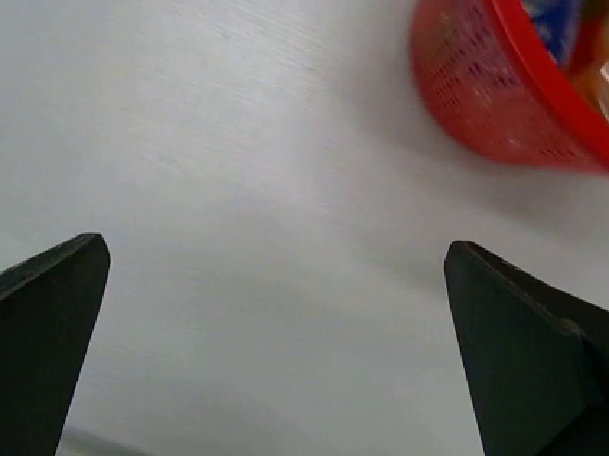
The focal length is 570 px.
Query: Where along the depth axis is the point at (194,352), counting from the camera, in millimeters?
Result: Depth: 407 mm.
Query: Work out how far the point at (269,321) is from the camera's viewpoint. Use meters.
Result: 0.411 m, roughly.
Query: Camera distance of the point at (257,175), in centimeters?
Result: About 40.8 cm from the camera.
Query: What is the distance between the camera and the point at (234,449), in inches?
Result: It's 16.2 in away.
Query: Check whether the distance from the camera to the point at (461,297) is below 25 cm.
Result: yes
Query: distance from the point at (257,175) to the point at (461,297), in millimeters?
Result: It comes to 284 mm.
